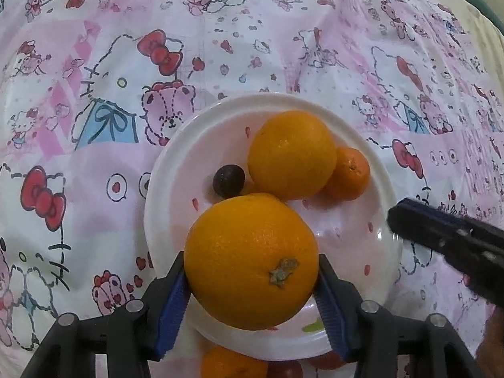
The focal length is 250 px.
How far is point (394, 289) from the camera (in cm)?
17.8
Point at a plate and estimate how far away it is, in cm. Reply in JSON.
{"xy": [170, 187], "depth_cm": 15.1}
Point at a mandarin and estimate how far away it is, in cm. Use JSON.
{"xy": [350, 173], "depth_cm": 17.4}
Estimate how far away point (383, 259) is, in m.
0.178
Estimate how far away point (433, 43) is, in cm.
29.7
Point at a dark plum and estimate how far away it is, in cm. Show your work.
Pixel: (229, 180)
Opposite edges: (212, 185), (245, 177)
Size in the image = sqrt((245 - 212)**2 + (185 - 177)**2) = 34 px
Real size ~ 2.3 cm
Distance = focal length * real size / size in the image = 250 * 2.3 / 34 = 16.9 cm
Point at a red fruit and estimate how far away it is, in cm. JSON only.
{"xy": [284, 377], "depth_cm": 13.3}
